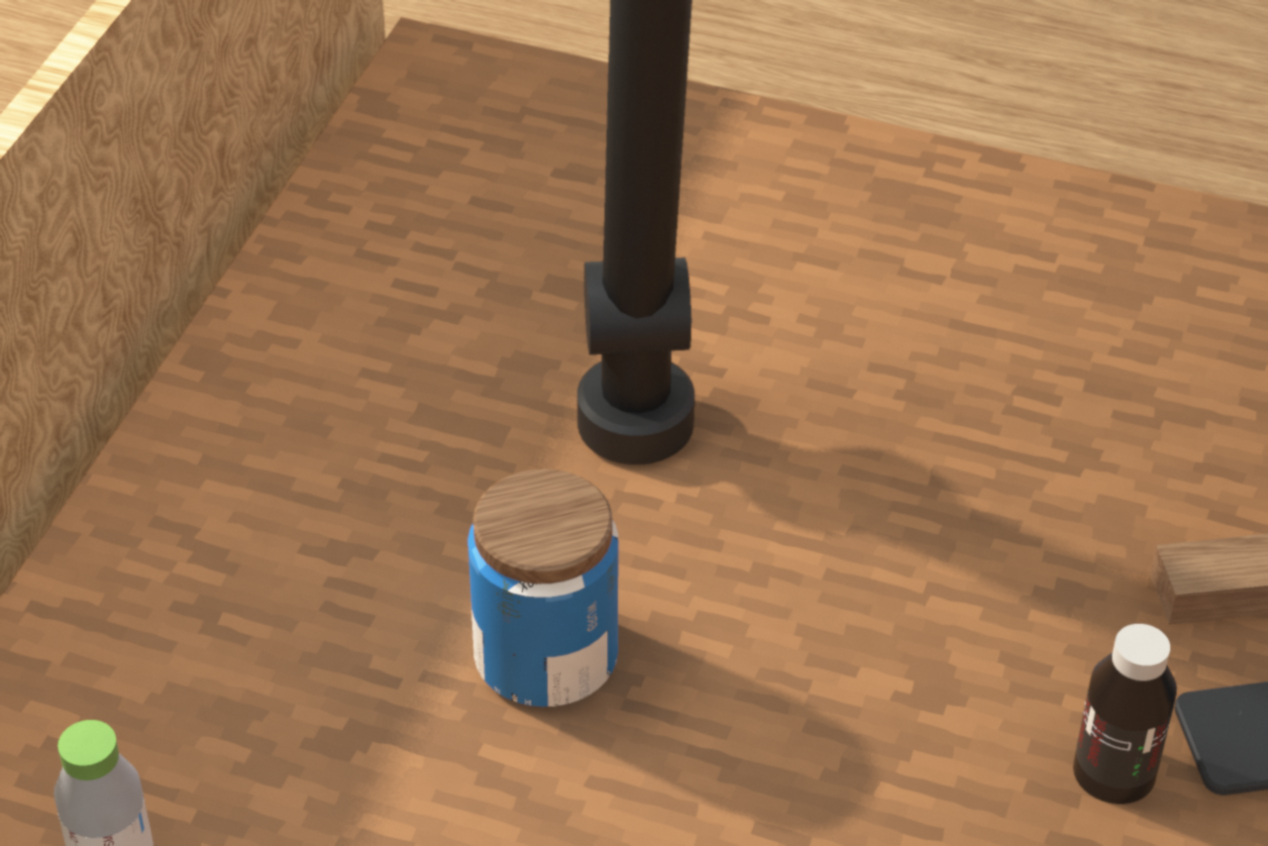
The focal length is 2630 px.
distance between pixel x=208, y=838 and the bottle at x=1126, y=717: 0.52 m.
depth at the jar at x=544, y=587: 1.49 m.
sensor-to-bottle at x=1126, y=717 distance: 1.46 m.
